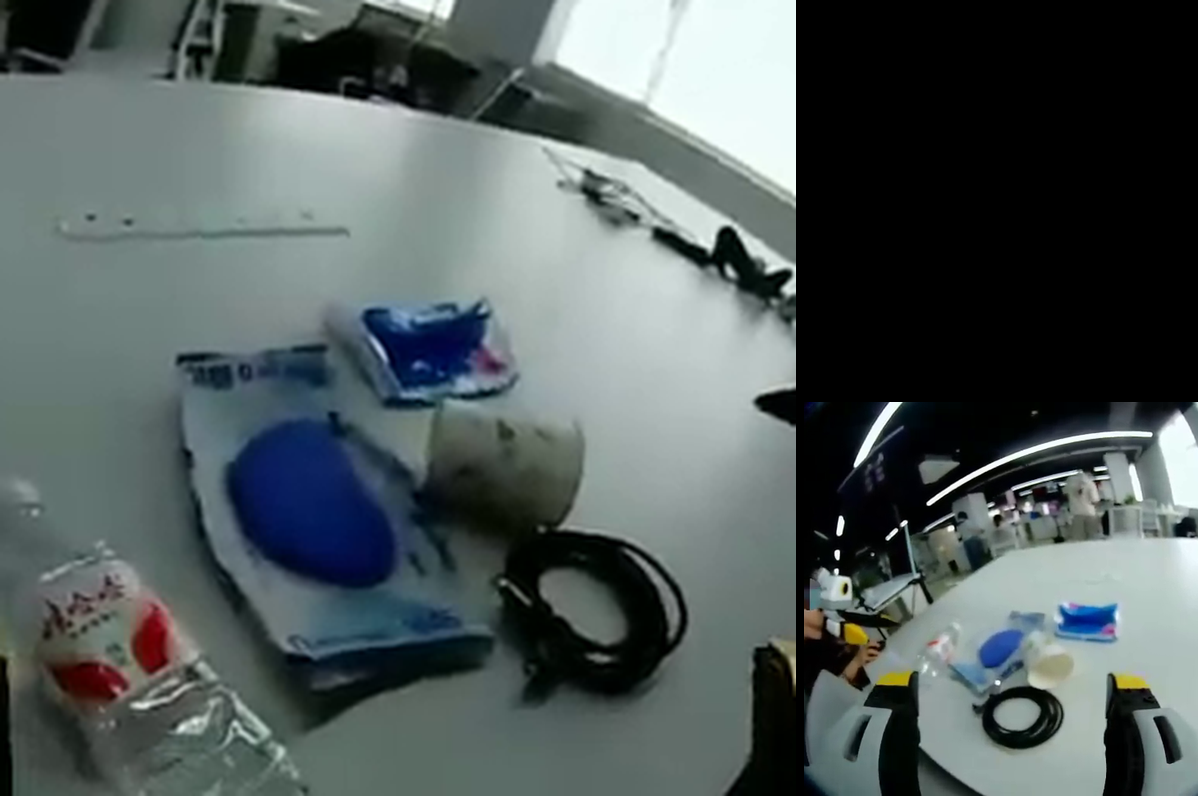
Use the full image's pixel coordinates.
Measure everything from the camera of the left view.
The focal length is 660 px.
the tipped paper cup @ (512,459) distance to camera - 34.3 cm
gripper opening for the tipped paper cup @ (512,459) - 8.3 cm
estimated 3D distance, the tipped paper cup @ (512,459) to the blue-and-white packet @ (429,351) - 15.4 cm
